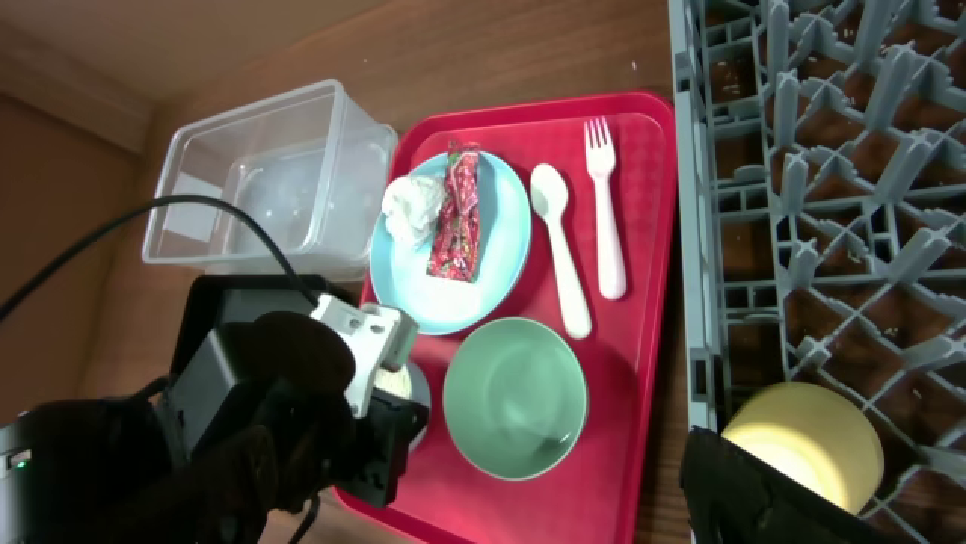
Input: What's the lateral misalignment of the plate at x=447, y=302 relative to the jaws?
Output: Left by 3.2 centimetres
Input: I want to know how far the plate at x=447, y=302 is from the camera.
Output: 47.4 centimetres
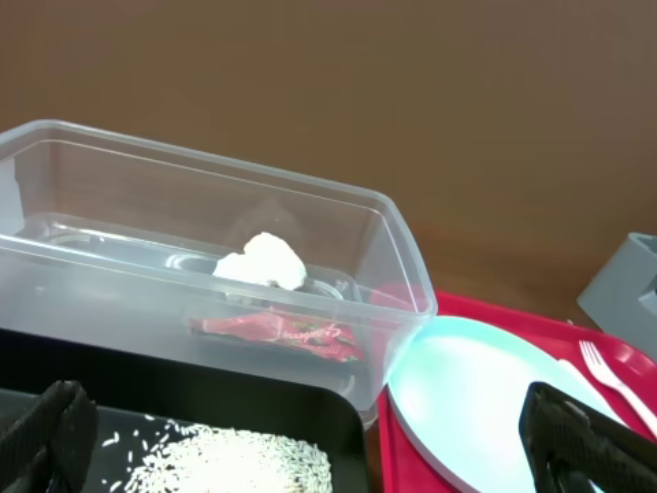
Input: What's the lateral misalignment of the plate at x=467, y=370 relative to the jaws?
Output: Right by 13.5 centimetres
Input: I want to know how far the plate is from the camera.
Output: 38.1 centimetres
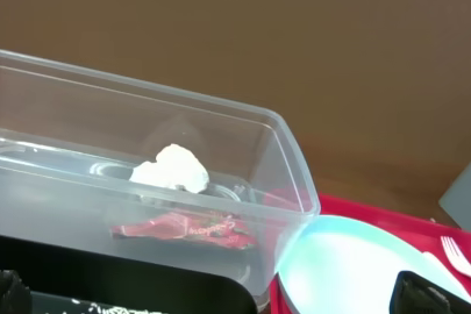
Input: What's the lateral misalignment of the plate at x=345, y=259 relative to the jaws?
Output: Right by 13.6 centimetres
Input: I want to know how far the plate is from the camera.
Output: 38.3 centimetres
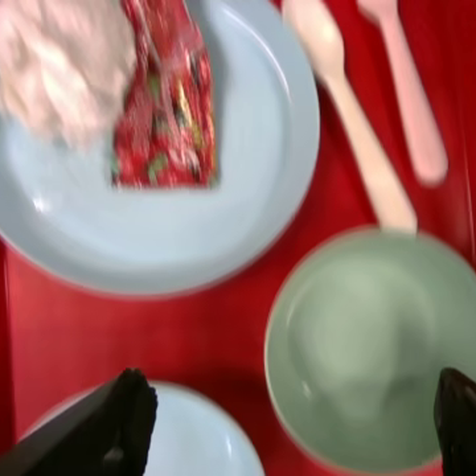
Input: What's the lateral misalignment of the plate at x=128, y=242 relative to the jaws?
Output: Left by 9.2 centimetres
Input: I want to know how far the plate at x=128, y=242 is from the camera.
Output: 23.6 centimetres
